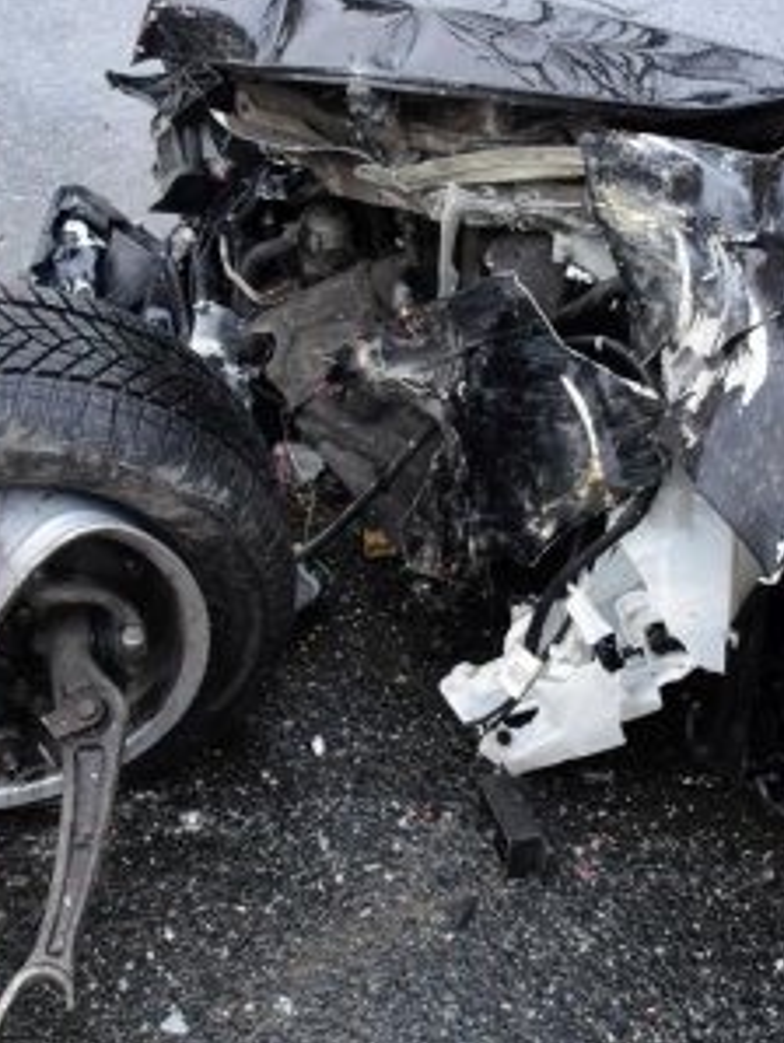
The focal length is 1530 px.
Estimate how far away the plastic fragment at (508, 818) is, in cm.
208.8
